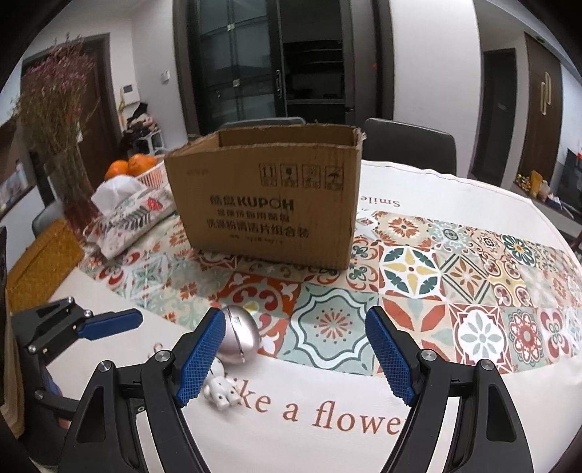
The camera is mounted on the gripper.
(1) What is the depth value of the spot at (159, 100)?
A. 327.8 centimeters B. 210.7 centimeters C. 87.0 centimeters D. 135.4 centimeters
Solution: D.
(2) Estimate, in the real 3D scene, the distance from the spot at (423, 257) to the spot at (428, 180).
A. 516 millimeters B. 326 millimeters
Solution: B.
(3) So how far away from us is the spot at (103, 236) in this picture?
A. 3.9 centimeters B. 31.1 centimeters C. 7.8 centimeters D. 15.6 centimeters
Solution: B.
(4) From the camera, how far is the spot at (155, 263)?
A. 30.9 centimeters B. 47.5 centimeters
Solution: A.
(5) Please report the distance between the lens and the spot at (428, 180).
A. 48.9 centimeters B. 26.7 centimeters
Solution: A.
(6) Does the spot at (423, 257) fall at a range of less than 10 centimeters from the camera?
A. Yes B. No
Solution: B.
